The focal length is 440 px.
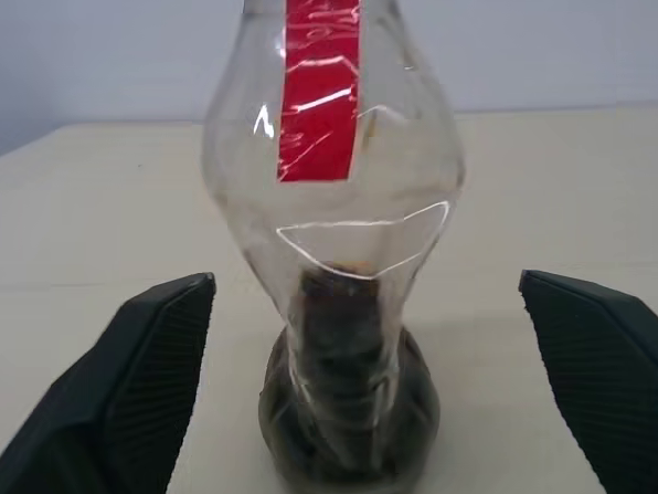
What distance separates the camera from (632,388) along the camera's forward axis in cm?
6.6

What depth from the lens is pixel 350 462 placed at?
0.125 m

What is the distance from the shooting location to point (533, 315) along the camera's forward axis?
96 millimetres

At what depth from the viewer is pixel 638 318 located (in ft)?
0.229

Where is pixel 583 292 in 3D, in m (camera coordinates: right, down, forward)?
(0.047, 0.008, 0.080)

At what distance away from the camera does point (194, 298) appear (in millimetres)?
88

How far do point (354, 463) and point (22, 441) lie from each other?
0.303 ft

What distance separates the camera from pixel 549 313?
3.53 inches

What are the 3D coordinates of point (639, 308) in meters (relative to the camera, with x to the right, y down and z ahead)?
(0.053, 0.011, 0.072)

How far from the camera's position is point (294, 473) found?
0.428ft

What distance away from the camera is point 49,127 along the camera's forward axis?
57.2 cm

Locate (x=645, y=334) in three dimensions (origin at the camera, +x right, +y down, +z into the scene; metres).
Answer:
(0.049, 0.014, 0.067)

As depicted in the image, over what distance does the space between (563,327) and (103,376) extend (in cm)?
8.1

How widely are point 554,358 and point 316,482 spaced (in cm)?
8.1

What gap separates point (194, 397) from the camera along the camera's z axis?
0.274 ft
